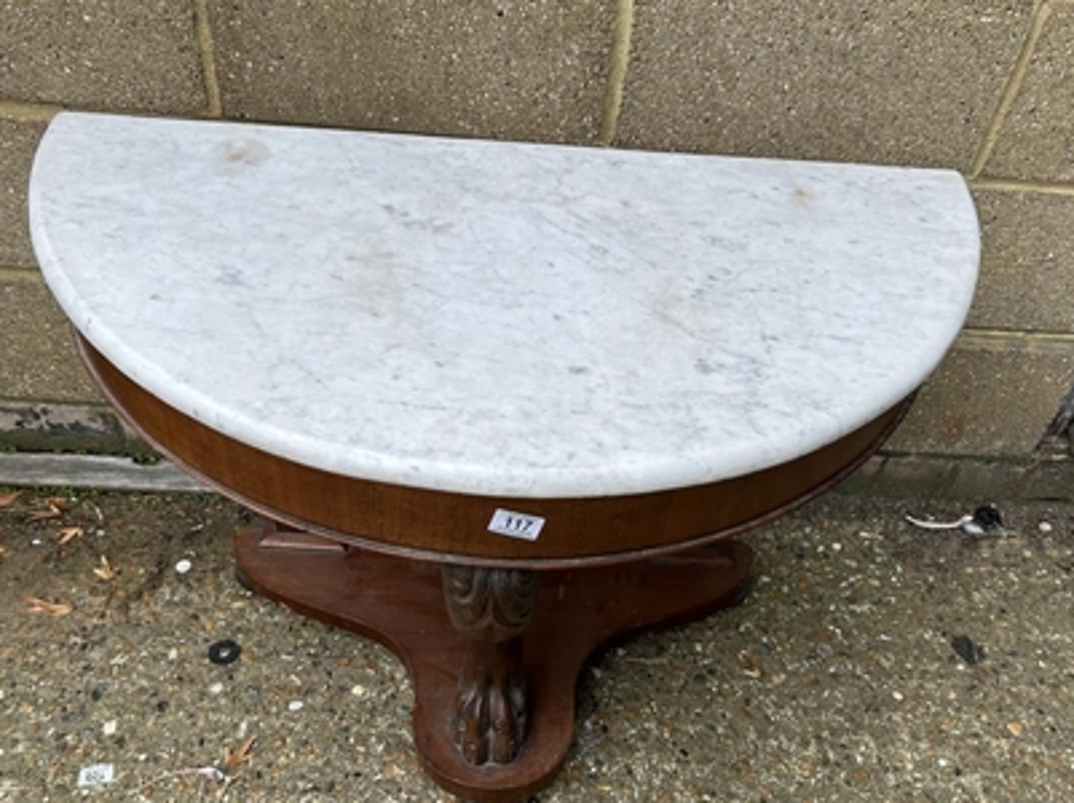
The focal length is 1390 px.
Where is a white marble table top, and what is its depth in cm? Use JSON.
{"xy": [496, 298], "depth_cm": 152.5}
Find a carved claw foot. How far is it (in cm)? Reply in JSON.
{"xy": [491, 659], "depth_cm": 186.4}
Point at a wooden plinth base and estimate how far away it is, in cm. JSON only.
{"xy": [440, 646], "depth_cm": 205.9}
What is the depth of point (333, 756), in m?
2.019
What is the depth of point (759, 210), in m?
1.718
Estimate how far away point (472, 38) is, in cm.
185.4
